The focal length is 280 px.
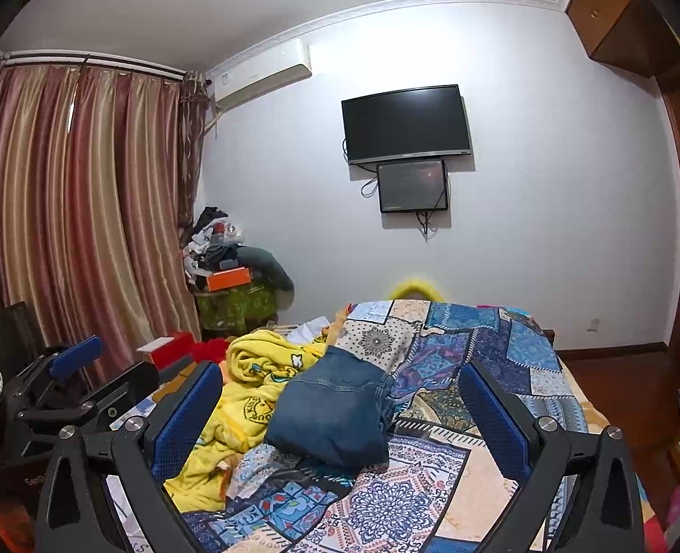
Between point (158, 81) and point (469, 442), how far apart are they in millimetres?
2714

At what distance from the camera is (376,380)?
55.5 cm

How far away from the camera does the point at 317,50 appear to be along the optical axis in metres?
1.519

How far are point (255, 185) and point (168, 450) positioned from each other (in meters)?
2.099

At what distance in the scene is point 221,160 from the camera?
80.05 inches

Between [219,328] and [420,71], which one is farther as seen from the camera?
[219,328]

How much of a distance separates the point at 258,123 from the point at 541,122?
1925 mm

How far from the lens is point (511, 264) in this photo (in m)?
1.417

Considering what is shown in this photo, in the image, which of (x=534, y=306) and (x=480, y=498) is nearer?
(x=480, y=498)

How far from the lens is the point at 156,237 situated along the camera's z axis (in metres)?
1.643

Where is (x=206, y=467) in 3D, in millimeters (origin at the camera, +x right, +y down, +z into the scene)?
(-276, 391, 433)

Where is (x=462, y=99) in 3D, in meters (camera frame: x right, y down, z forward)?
(0.713, -1.037, 1.285)

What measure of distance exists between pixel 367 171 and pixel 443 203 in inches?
19.82

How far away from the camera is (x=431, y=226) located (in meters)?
1.559

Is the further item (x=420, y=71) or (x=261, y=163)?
(x=261, y=163)

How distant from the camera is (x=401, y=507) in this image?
1.012 feet

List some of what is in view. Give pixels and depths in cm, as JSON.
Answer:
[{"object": "bedspread", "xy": [393, 499], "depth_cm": 32.9}, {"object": "yellow blanket", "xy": [257, 362], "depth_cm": 69.9}]

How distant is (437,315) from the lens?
0.908 metres
